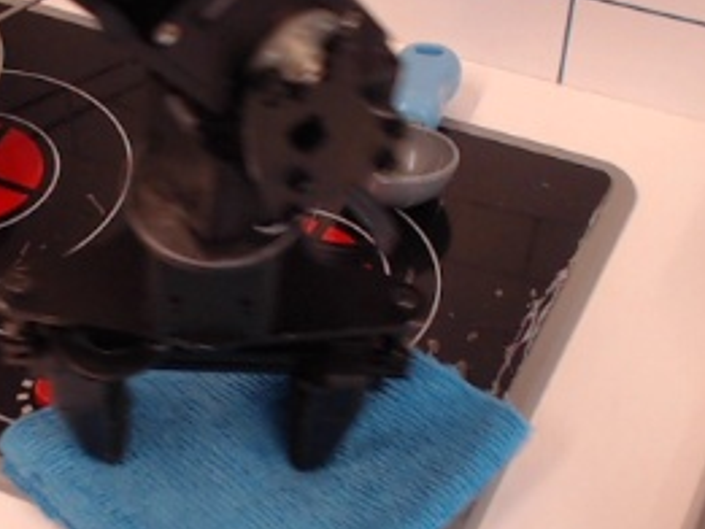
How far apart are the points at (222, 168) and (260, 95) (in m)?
0.03
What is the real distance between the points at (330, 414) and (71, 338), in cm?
6.8
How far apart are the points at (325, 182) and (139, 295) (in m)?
0.07
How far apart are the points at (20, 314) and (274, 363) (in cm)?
6.5
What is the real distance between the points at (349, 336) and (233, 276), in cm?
4.8
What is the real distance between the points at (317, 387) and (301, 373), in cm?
1.0
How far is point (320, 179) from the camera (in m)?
0.33
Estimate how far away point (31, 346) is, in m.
0.40
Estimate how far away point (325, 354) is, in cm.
40.4
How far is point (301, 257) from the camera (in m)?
0.40
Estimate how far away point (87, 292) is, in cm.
39.0
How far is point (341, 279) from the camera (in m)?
0.40
